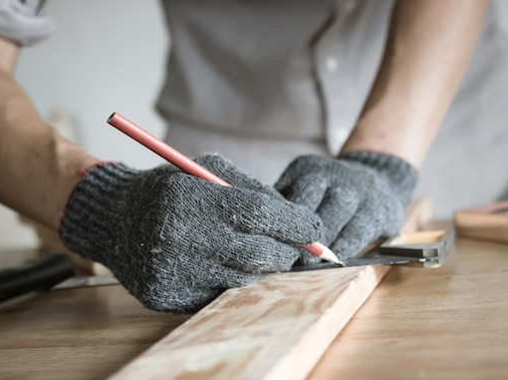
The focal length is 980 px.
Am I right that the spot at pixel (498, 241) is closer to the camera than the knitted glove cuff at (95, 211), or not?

no

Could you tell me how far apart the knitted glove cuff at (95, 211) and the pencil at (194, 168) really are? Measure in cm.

It's about 9.1 cm.

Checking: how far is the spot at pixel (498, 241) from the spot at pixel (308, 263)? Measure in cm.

~20.2 cm

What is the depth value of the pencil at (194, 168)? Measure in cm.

About 60.7 cm from the camera.

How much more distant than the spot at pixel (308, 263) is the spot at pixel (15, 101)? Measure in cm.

About 15.5 cm.

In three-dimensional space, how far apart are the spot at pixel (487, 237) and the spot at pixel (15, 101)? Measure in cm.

Around 39.8 cm.

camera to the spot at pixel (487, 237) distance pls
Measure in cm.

The depth is 78.7 cm.

